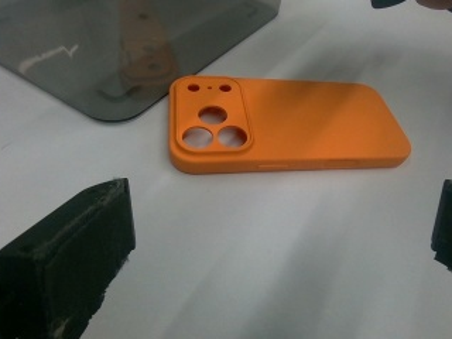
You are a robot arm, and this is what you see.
**Question:** Estimate the physical length of the orange phone from the picture. Use a full sentence.
**Answer:** Physically, the orange phone is about 152 mm in length.

